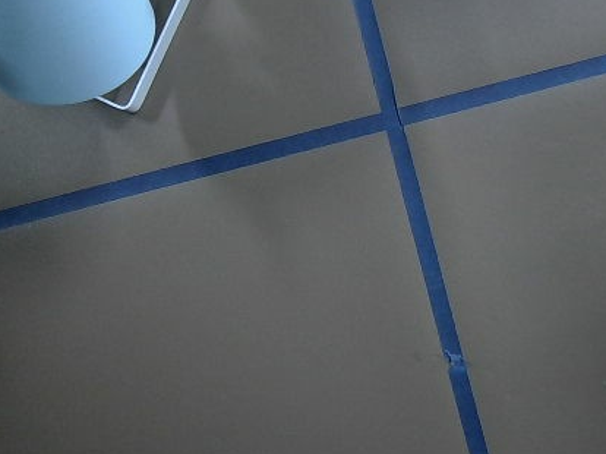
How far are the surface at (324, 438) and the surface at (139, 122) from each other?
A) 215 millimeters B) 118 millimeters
A
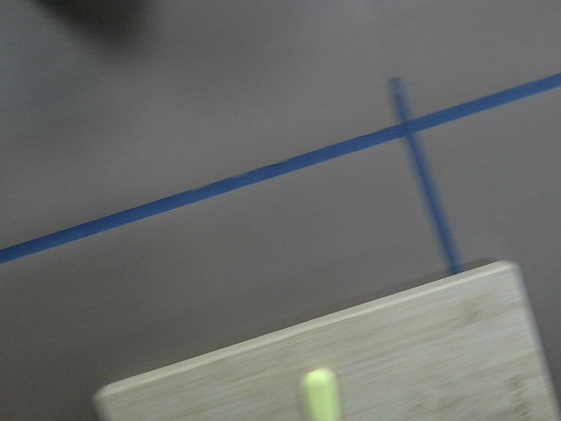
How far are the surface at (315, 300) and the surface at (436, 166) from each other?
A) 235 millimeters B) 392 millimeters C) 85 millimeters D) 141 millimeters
D
